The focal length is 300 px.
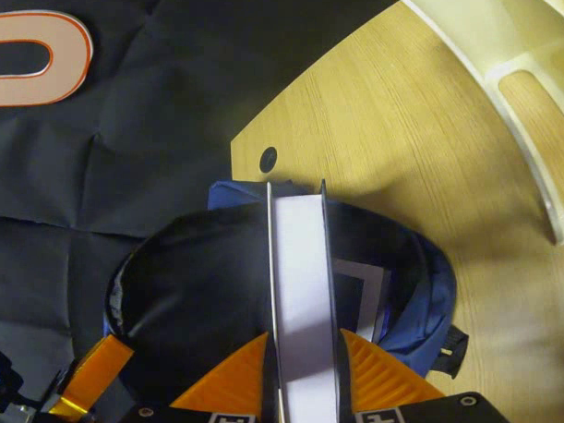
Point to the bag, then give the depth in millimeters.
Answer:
(422, 321), 263 millimeters

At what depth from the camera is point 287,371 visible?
138mm

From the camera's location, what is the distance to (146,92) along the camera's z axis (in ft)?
1.510

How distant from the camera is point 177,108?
1.754 ft

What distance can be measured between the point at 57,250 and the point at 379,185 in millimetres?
731

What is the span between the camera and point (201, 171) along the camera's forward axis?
2.373 feet

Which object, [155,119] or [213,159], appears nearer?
[155,119]

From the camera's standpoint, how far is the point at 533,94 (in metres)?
0.209

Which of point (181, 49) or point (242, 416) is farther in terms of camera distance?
point (181, 49)

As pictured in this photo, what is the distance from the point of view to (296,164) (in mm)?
529

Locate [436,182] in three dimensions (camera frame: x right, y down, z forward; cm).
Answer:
(18.0, -3.9, 31.8)

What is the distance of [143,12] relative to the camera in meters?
0.286

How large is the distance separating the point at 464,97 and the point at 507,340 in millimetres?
321

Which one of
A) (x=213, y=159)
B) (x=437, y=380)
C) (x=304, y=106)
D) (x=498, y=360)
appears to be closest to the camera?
(x=498, y=360)

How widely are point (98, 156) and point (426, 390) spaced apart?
2.291 ft

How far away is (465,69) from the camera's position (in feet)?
0.916

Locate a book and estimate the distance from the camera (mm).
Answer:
(302, 275), 165 mm

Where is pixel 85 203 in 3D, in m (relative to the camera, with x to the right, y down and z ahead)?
(-0.465, -0.020, 0.598)

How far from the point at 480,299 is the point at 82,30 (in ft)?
2.088
